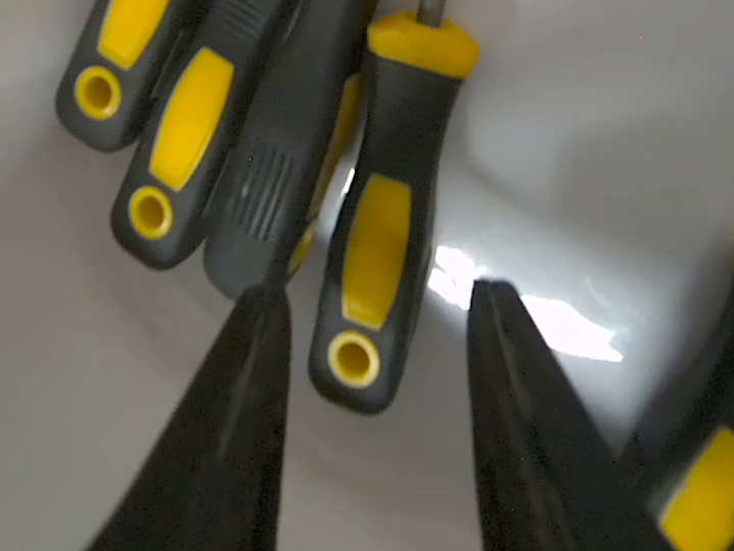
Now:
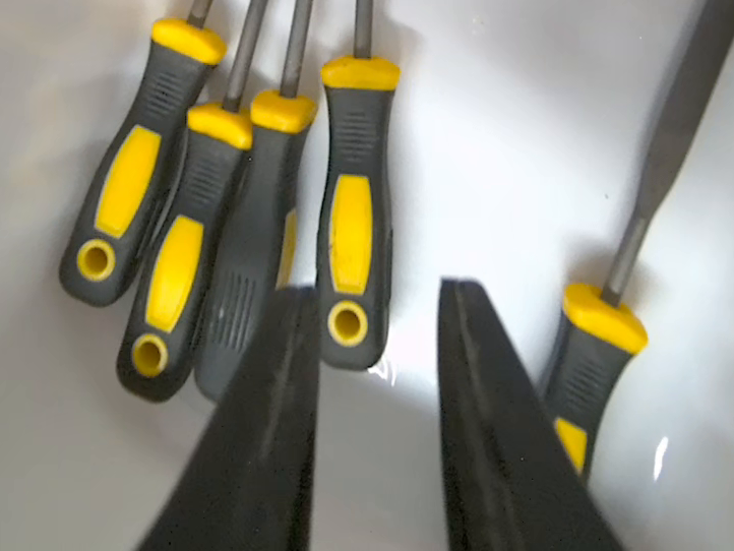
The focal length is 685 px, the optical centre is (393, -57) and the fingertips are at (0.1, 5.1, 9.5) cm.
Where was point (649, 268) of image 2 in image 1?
out of view
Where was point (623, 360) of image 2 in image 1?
out of view
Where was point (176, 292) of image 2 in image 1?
[191, 142]
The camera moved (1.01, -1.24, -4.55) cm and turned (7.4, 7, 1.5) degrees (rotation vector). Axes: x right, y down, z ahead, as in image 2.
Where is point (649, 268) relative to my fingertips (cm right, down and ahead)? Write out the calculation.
In image 1: out of view, so can't triangulate
Depth ≈ 14.2 cm
Right of the camera ≈ 5.3 cm
Down from the camera ≈ 6.3 cm
Offset = (right, down, depth) - fingertips = (5.3, 6.3, 14.2) - (0.1, 5.1, 9.5) = (5.2, 1.2, 4.7) cm
Would closing now pinch that exact spot? no
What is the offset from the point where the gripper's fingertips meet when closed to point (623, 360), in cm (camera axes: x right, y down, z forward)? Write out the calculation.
In image 1: out of view, so can't triangulate
Depth ≈ 13.6 cm
Right of the camera ≈ 4.6 cm
Down from the camera ≈ 7.7 cm
Offset = (right, down, depth) - fingertips = (4.6, 7.7, 13.6) - (0.1, 5.1, 9.5) = (4.5, 2.6, 4.1) cm
Would closing now pinch that exact spot? no
